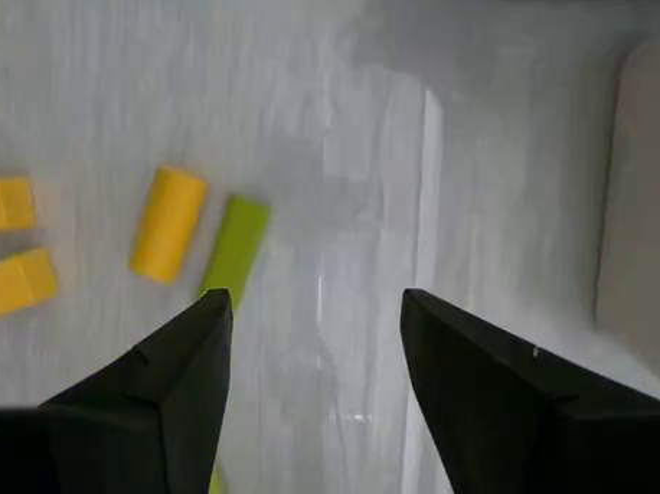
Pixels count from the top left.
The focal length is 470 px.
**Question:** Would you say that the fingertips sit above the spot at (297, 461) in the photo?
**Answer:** Yes.

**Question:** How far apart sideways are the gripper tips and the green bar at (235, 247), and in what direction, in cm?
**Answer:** Left by 2.8 cm.

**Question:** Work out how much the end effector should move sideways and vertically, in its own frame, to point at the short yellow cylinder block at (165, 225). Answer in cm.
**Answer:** Left by 6.5 cm / down by 2.9 cm.

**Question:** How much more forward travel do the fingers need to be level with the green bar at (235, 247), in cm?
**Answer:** Approx. 15.3 cm.

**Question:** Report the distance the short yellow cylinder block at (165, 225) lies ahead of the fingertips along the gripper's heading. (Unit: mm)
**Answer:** Approx. 143 mm.

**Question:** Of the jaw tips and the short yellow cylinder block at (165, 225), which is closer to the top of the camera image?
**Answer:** The short yellow cylinder block at (165, 225).

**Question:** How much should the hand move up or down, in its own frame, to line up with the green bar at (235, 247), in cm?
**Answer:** Down by 4.6 cm.

